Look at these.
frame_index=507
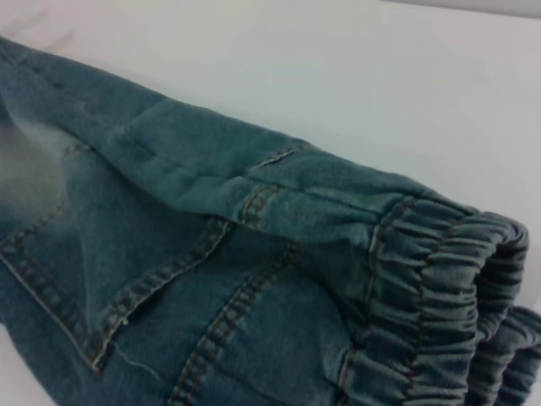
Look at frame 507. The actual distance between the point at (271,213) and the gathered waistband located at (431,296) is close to 8 centimetres.
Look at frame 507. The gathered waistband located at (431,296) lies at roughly 18 centimetres from the camera.
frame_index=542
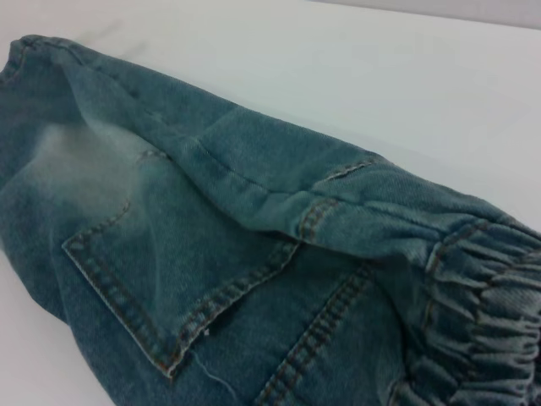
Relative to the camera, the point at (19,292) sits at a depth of 32 centimetres.
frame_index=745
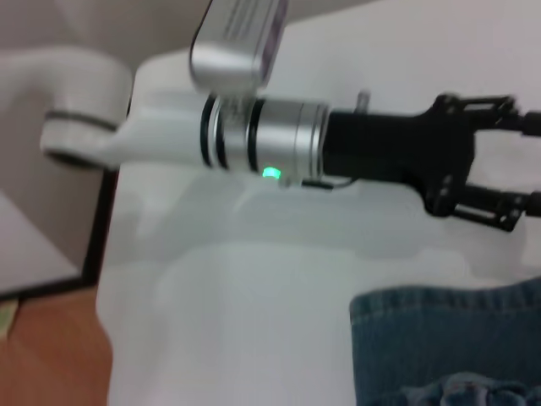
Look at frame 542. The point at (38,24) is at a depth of 55 centimetres.
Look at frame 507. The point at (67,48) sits 45 centimetres from the camera.
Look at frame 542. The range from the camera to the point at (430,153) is 30 centimetres.
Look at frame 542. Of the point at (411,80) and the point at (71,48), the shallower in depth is the point at (411,80).
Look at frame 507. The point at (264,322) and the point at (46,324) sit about 12 centimetres from each other.
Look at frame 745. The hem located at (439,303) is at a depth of 36 centimetres.
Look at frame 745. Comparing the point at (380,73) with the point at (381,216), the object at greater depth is the point at (380,73).
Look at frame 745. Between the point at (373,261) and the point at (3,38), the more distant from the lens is the point at (3,38).
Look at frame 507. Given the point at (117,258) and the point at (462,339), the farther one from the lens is the point at (117,258).
